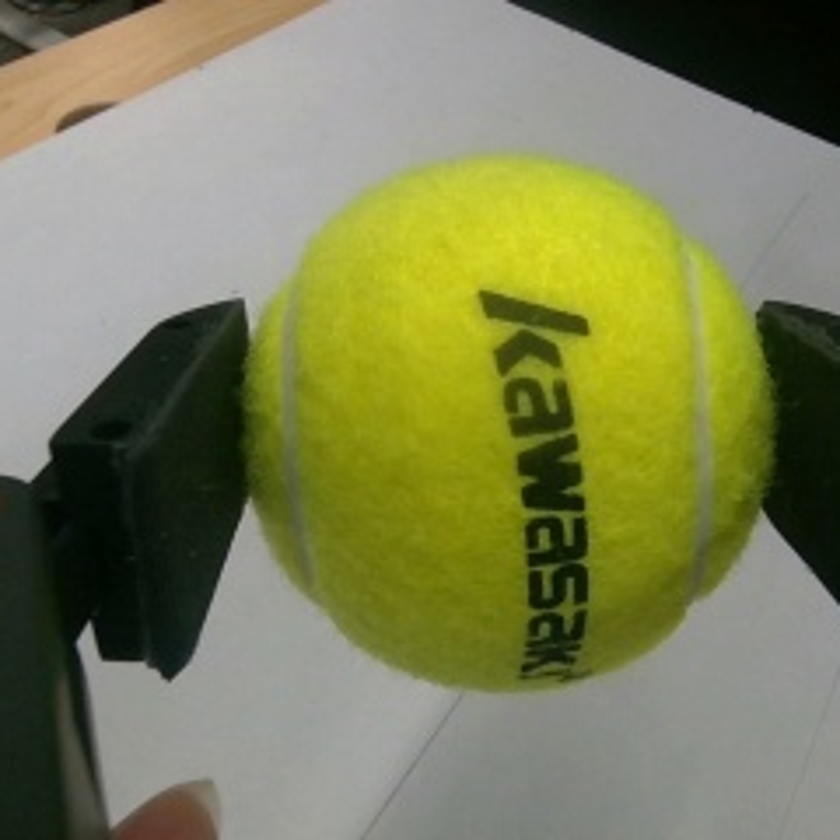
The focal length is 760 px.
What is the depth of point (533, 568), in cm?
6.6
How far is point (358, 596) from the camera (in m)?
0.07
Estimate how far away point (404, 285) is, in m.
0.07
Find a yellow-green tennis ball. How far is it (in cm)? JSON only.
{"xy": [509, 393], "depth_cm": 6.2}
